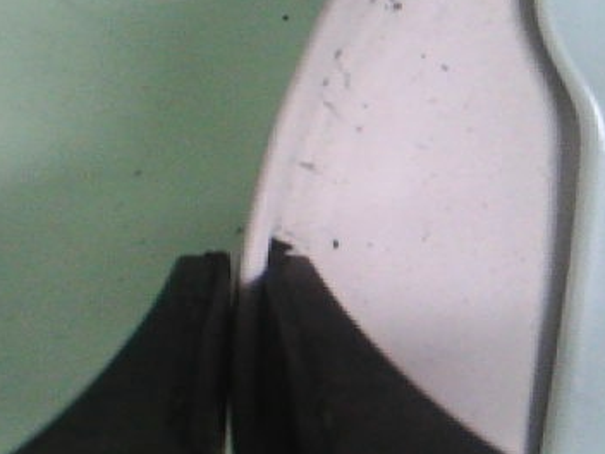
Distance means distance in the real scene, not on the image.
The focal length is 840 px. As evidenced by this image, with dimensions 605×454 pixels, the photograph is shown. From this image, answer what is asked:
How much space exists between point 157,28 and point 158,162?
0.128 feet

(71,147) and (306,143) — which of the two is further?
(71,147)

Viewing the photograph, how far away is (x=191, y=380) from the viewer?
0.09 m

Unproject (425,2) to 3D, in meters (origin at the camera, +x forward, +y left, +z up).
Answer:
(0.156, -0.023, 0.042)

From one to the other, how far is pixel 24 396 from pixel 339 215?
9.6 centimetres

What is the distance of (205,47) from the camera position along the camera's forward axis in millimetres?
238

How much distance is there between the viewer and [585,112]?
7.04 inches

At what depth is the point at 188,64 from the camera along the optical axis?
234 mm

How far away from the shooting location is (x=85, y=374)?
20.8cm

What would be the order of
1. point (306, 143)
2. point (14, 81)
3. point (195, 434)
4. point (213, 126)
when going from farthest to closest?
point (213, 126), point (14, 81), point (306, 143), point (195, 434)

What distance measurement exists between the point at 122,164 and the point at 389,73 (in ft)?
0.31

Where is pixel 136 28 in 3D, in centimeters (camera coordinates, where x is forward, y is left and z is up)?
(22.8, 4.6, 5.5)

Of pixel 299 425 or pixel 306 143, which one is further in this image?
pixel 306 143

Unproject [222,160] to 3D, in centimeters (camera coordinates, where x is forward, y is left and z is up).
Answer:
(23.5, 2.2, 1.8)

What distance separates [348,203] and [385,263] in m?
0.01

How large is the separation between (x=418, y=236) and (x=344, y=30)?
4.3cm

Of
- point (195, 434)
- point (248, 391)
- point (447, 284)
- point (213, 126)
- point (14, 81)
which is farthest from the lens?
point (213, 126)

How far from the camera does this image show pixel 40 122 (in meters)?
0.21

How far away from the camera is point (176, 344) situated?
0.09 meters

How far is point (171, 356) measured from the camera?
0.09 meters

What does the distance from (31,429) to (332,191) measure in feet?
0.33

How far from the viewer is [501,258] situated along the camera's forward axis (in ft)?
0.57

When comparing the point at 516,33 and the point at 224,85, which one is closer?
the point at 516,33
